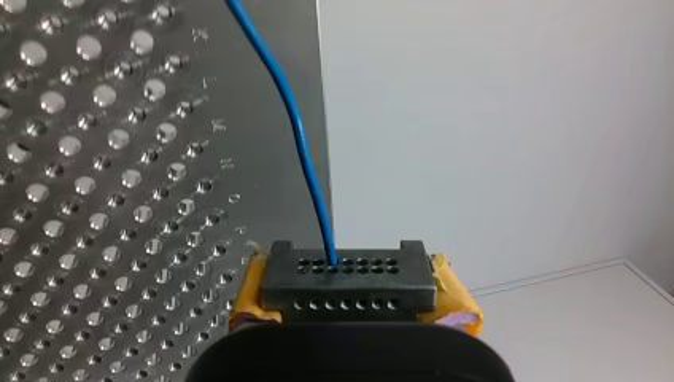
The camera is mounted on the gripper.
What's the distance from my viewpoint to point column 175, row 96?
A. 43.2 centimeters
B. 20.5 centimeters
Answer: B
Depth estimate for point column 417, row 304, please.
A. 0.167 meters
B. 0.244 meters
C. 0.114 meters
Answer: C
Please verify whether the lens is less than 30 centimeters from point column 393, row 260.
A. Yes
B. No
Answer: A
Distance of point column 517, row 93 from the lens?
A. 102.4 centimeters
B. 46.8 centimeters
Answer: A
